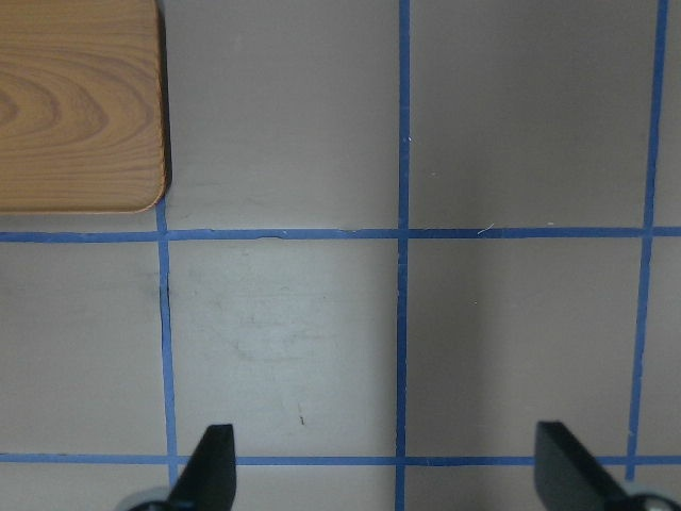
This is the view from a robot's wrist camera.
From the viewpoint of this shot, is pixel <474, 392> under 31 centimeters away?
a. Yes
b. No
b
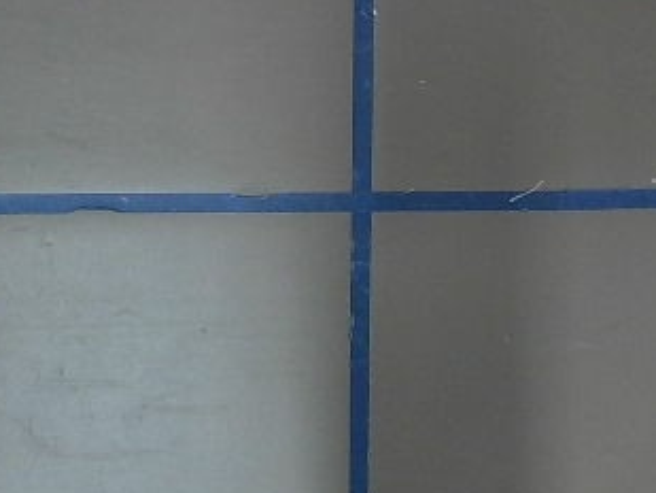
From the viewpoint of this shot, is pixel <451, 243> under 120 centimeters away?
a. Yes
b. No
a
